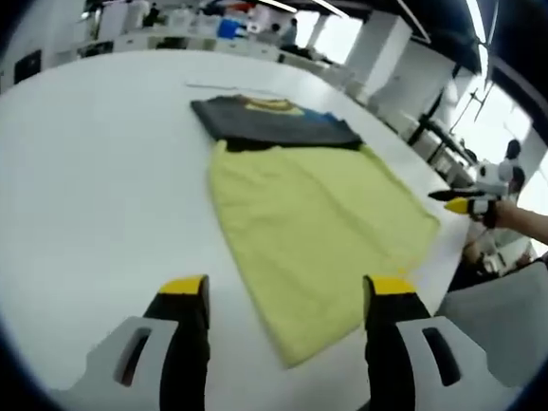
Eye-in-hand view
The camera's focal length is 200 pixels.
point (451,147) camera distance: 0.556 metres.
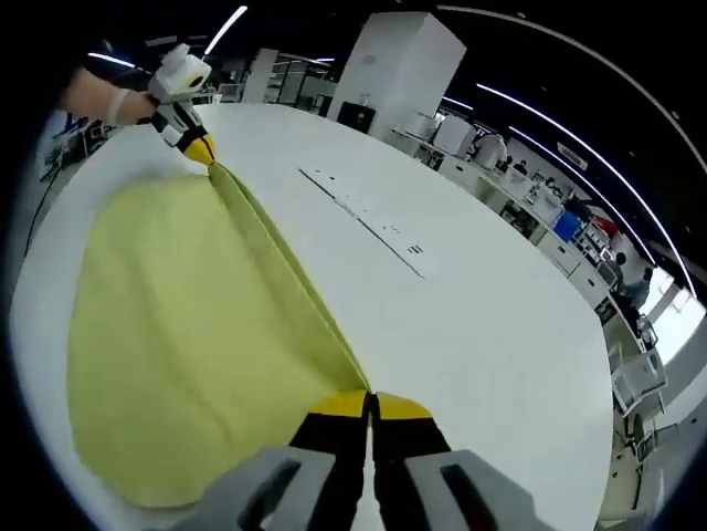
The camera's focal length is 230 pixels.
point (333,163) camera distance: 0.437 metres.
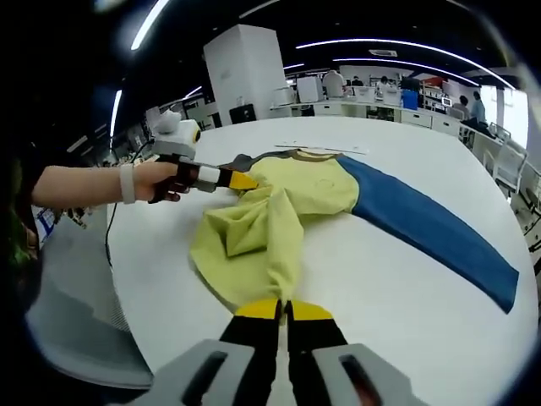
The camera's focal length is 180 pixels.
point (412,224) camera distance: 0.190 metres.
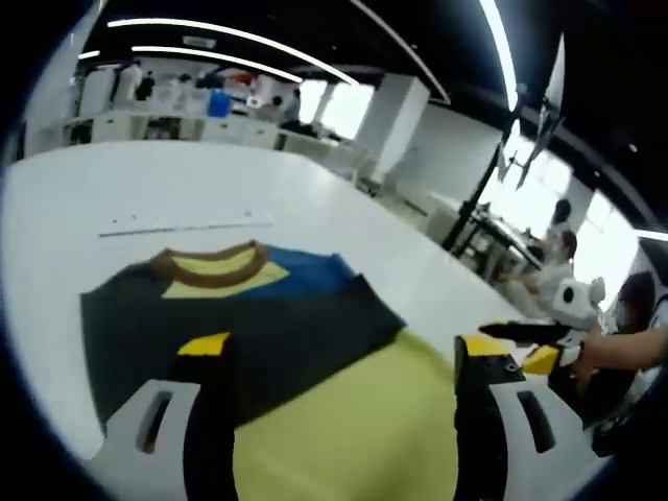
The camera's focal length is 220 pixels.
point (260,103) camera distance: 4.071 metres.
